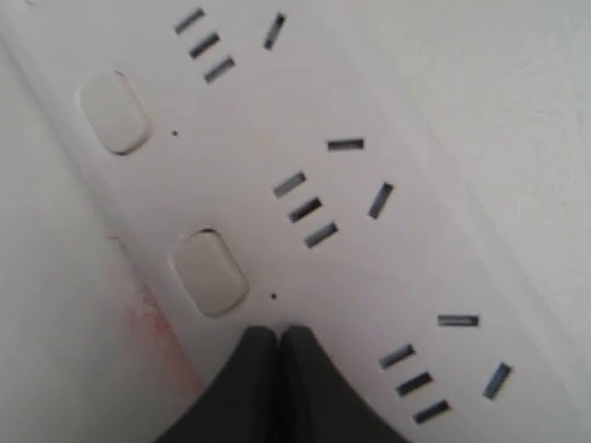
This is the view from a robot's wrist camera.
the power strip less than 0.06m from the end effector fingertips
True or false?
True
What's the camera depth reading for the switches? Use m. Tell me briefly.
Around 0.133m.
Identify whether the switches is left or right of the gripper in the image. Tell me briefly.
Looks like left.
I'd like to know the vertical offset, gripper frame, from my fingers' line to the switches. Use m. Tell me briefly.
Should be 0.020m up.
